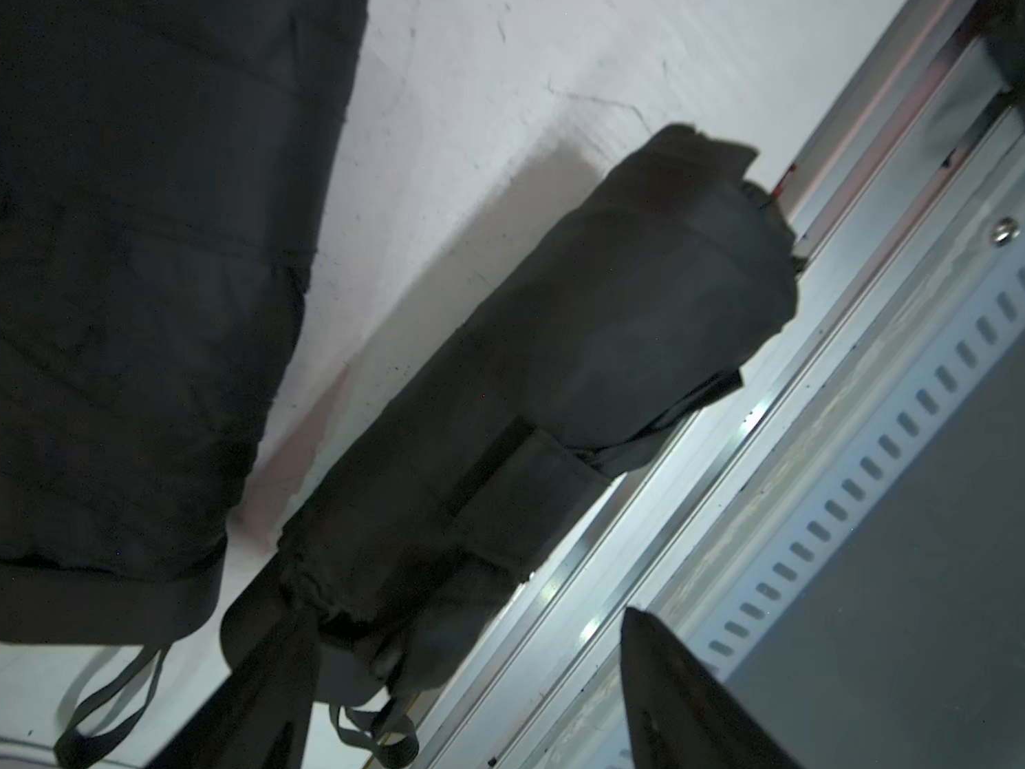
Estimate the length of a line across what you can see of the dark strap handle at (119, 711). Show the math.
Physical size ~ 1.7 cm
Opposite edges: (98, 690), (134, 726)
Apparent size = sqrt((134 - 98)**2 + (726 - 690)**2) = 51 px
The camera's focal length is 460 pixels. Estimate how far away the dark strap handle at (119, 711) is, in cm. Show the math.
Depth = focal length * physical size / apparent size = 460 * 1.7 / 51 = 15.3 cm
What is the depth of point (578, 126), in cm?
12.6
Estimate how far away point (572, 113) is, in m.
0.125
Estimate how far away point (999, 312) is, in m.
0.182
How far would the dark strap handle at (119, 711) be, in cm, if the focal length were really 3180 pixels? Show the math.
Depth = focal length * physical size / apparent size = 3180 * 1.7 / 51 = 106.0 cm
